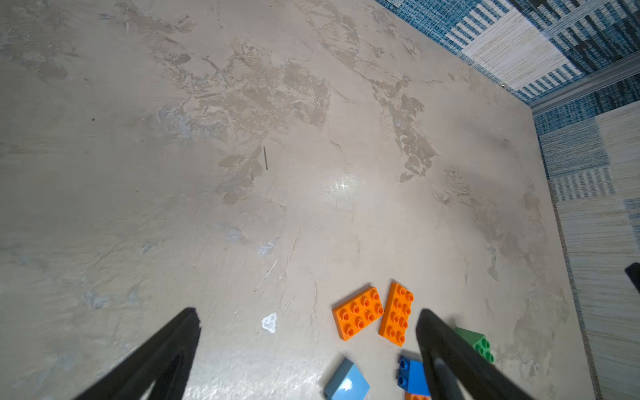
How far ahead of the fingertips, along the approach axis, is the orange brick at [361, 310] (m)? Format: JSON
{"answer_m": 0.113}
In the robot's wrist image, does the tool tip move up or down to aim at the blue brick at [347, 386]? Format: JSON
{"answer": "down"}
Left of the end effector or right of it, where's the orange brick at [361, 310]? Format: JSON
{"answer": "right"}
